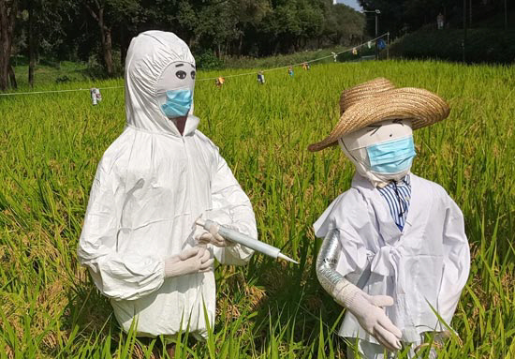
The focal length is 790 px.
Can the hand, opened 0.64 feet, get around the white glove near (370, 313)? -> Yes
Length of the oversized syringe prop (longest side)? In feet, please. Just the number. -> 1.0
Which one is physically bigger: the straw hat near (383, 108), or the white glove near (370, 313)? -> straw hat
